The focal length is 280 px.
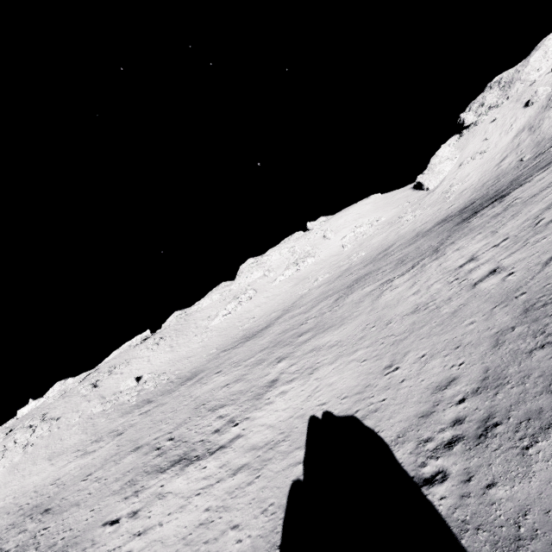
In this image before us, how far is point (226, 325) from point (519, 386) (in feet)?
159

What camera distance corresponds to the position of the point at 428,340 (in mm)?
13852

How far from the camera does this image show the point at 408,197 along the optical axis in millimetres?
63500

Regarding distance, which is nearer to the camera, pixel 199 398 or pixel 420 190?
pixel 199 398

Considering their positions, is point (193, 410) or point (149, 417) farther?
point (149, 417)

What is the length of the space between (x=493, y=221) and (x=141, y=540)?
94.8 ft

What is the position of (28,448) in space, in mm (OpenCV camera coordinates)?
(-31923, 22229, 35656)

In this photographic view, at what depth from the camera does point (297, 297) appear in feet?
160

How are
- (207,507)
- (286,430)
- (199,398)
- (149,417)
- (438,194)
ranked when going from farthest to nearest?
(438,194) → (149,417) → (199,398) → (286,430) → (207,507)

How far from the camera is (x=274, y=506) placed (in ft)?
35.2

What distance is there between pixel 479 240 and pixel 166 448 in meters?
26.9

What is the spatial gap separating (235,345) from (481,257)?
31948mm

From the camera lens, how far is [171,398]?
31.2m

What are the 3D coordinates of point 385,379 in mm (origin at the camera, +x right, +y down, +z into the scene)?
(5351, 5057, 13430)

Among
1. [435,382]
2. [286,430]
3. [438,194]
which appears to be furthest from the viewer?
[438,194]

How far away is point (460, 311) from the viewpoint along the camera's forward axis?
14.1 meters

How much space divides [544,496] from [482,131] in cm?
7076

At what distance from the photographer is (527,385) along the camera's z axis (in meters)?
8.34

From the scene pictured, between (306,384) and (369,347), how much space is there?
15.6ft

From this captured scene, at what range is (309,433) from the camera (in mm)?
13594

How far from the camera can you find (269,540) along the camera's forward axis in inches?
371

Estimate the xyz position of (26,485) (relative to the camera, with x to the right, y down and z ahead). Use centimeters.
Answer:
(-2590, 2169, 2862)

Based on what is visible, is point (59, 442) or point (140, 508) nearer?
point (140, 508)
